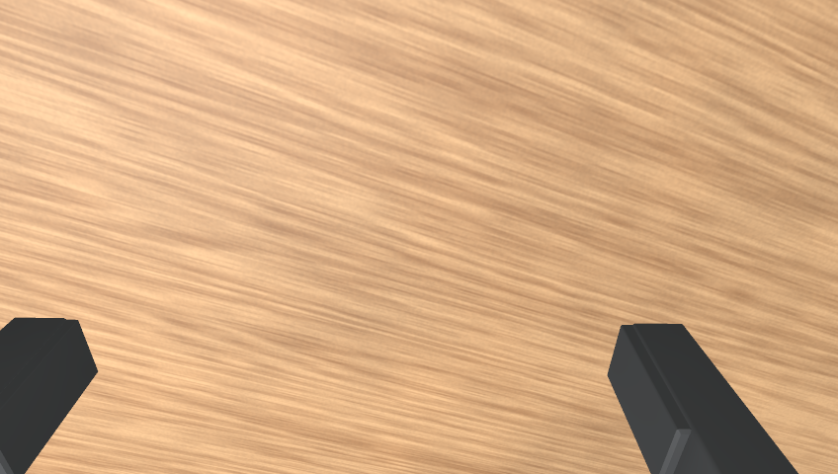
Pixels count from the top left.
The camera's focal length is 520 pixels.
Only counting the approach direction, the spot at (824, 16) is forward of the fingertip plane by 2.8 cm.
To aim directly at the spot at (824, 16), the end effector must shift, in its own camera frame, up.
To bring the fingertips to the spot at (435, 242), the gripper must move 1.6 cm to the right, 0.6 cm up and 2.8 cm forward.
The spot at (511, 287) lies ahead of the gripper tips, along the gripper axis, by 2.9 cm.
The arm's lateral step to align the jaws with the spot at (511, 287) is 3.5 cm to the right.
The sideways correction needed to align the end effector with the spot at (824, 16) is 8.7 cm to the right.
